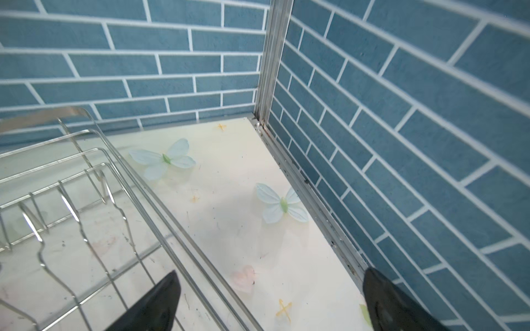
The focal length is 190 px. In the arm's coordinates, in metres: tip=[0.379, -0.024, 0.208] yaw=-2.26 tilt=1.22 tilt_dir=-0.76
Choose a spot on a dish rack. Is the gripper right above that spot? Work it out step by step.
Dish rack: pixel (76, 197)
Going straight down, the gripper lands at: (240, 325)
Gap right in the picture ≈ -0.265 m
Gap up in the picture ≈ 0.146 m
Picture right, in the arm's axes = (cos(yaw), sin(yaw)) = (cos(-2.26), sin(-2.26)) = (-0.636, -0.772)
Picture up, in the arm's axes = (-sin(yaw), cos(yaw)) = (0.772, -0.636)
Move = gap right × picture right + gap up × picture up = -0.265 × (-0.636, -0.772) + 0.146 × (0.772, -0.636) = (0.281, 0.112) m
New position = tip + move = (0.379, -0.024) + (0.281, 0.112) = (0.660, 0.088) m
Length of the move = √(0.281² + 0.112²) = 0.302 m
Lined up (within 0.02 m)? 0.302 ≥ 0.02, so no
